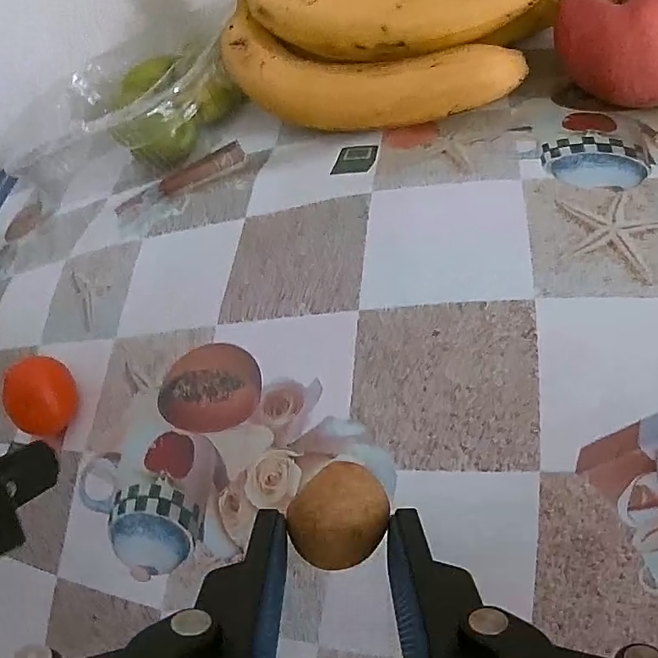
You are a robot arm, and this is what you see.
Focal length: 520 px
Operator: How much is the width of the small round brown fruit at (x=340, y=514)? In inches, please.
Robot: 1.0 in
